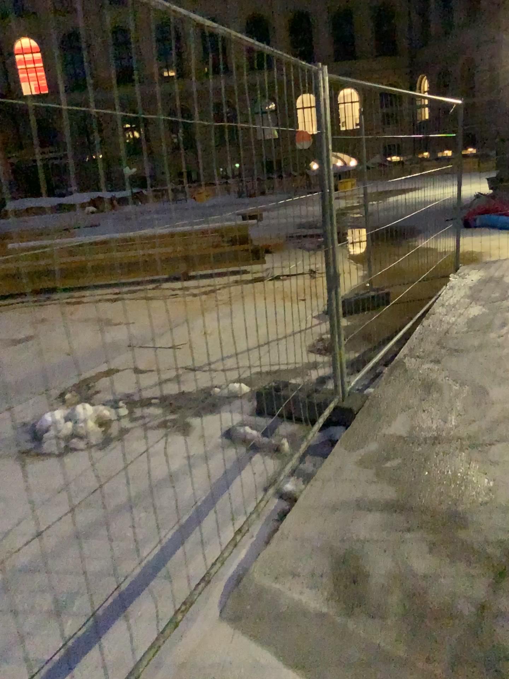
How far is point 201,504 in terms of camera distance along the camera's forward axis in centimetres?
211

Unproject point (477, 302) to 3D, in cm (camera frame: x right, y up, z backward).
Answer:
(189, 25, -476)

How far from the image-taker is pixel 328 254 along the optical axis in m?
2.33

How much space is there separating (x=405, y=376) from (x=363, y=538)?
1647 mm

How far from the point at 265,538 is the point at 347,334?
1472 mm

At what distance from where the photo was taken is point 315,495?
2.54m

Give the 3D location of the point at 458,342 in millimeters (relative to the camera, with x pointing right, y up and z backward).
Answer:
(1476, -73, -4051)

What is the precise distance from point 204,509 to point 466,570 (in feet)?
3.15

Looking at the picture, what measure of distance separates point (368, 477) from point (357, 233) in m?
1.46

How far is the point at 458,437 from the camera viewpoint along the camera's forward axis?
2848 mm

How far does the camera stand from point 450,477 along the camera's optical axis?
2.54 metres

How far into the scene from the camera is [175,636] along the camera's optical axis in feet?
6.02

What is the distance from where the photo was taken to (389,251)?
4.06 metres

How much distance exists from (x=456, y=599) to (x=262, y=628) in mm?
650

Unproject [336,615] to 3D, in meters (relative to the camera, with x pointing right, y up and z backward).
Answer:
(0.28, -0.94, -1.88)

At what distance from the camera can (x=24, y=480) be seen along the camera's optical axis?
2.17 meters

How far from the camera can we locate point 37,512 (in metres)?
2.66
